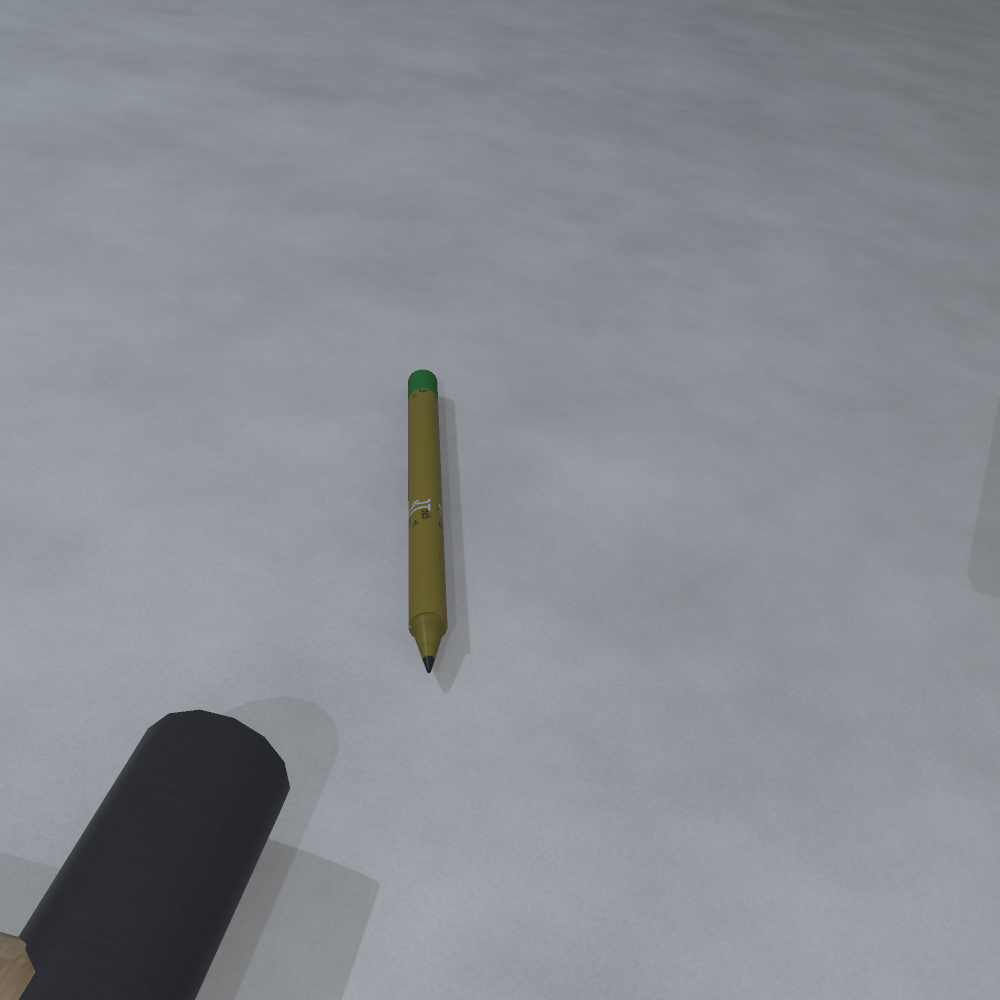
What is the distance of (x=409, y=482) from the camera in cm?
31.4

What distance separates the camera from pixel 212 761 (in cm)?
19.9

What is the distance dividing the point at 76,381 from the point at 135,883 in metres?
0.19

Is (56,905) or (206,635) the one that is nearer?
(56,905)

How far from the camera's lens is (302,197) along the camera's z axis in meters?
0.47

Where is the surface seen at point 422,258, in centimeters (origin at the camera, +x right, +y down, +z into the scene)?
(-2.8, -8.6, 44.5)

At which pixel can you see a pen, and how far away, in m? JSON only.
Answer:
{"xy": [425, 519], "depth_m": 0.296}

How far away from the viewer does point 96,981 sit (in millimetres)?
165

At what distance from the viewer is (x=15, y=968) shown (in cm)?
16.5

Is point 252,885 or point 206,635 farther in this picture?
point 206,635

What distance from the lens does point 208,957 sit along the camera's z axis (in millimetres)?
183

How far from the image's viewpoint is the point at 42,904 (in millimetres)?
180

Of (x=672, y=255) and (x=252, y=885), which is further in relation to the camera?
(x=672, y=255)

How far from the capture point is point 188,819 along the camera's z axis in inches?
7.46

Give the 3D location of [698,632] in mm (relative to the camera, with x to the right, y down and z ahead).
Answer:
(46, 31, 292)

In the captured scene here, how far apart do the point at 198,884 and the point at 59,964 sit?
23 millimetres

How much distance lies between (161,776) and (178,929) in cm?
2.6

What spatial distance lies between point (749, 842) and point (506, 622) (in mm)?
74
